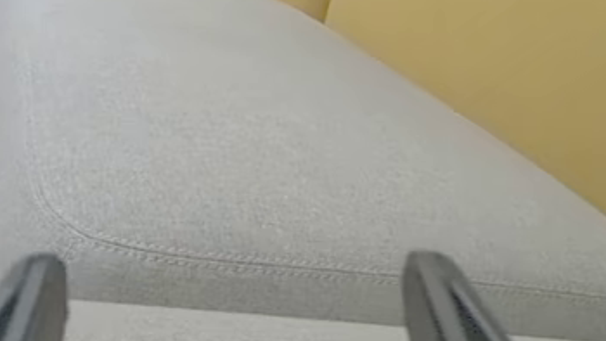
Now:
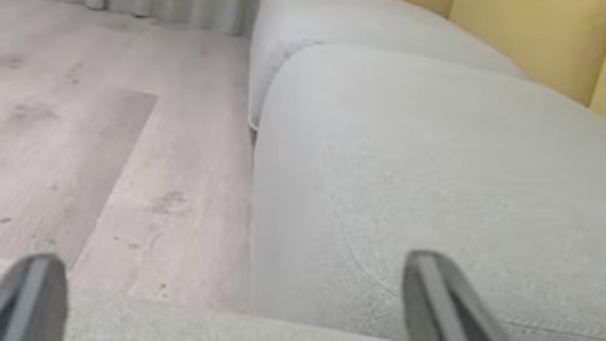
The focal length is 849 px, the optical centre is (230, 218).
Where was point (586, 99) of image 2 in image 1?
[320, 14]
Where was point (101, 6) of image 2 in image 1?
out of view
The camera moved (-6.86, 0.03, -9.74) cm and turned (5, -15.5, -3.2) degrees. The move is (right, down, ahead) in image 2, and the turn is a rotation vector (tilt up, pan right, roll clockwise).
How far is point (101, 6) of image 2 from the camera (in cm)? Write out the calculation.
In image 1: out of view, so can't triangulate
Estimated depth ≈ 365.4 cm
